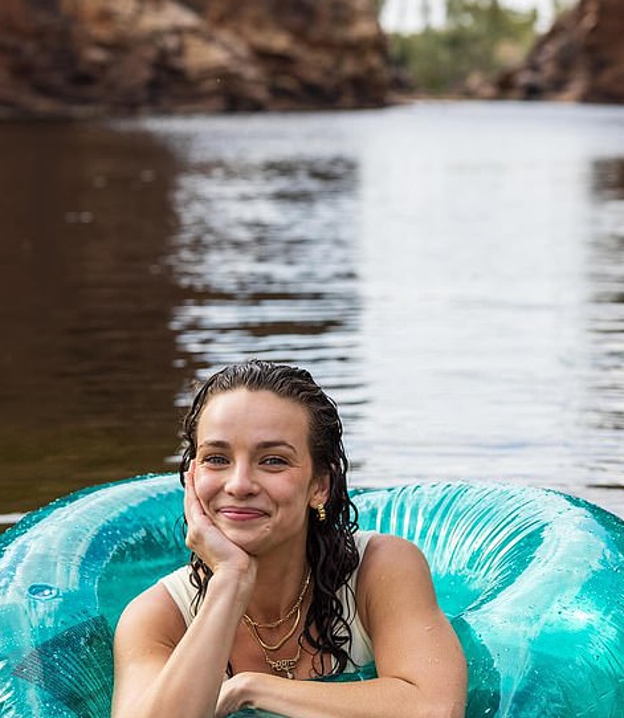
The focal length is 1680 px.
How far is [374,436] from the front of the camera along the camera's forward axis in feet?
24.7

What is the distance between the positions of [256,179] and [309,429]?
22.5m

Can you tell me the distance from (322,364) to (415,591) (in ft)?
18.3

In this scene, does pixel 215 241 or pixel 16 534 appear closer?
pixel 16 534

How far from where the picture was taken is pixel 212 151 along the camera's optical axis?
34035mm

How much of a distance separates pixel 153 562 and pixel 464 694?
4.57 ft

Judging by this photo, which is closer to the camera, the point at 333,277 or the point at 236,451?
the point at 236,451

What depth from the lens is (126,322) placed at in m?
11.1

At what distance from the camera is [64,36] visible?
58994mm

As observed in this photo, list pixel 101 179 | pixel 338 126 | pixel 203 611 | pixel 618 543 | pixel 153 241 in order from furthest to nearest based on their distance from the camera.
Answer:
pixel 338 126 → pixel 101 179 → pixel 153 241 → pixel 618 543 → pixel 203 611

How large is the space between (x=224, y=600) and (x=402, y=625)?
0.42 meters

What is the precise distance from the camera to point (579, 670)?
4032mm

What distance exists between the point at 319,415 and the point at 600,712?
102 centimetres

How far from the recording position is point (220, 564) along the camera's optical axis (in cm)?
361

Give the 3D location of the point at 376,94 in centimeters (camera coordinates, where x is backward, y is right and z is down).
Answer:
(-7013, 272, -1107)

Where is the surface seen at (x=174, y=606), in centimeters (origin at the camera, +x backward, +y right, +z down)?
(-387, -32, 57)

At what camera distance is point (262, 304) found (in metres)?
11.9

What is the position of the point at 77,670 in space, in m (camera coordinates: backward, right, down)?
(-4.20, -0.58, 0.78)

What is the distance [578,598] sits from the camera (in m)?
4.20

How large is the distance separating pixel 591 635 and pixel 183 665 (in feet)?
3.65

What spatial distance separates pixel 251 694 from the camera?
144 inches

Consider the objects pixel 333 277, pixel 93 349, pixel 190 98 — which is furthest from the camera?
pixel 190 98

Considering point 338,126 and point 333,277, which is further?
point 338,126
